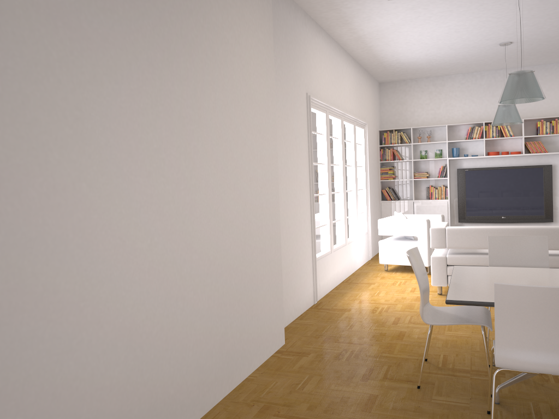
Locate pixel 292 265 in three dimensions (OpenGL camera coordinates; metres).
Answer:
(0.14, -0.71, -5.18)

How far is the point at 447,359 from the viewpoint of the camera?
391 centimetres

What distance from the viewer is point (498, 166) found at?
9.39 metres

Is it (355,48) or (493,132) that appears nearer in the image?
(355,48)

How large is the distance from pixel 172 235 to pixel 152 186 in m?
0.34

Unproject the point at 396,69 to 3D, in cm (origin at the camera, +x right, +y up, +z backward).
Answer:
(216, 242, -898)

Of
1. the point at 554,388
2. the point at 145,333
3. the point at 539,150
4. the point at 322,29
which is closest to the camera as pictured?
the point at 145,333

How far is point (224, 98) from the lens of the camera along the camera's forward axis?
3.46 meters

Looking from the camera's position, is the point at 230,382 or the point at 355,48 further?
the point at 355,48

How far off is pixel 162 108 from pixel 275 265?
196 centimetres

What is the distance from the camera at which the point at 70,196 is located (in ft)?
6.97

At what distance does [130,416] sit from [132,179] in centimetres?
121

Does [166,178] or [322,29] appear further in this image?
[322,29]

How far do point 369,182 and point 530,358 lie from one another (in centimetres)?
669

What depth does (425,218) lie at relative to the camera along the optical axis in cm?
815

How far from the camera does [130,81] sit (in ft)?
8.25

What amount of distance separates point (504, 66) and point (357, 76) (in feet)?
10.0

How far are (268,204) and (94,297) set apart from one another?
6.89 ft

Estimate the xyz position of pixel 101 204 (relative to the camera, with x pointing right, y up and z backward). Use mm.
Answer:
(-847, -26, -2300)

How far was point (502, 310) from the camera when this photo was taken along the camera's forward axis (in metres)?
2.49

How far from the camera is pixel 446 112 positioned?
9.78m

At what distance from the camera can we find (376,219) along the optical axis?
9.61m

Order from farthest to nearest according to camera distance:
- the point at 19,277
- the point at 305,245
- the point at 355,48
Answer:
the point at 355,48 > the point at 305,245 > the point at 19,277
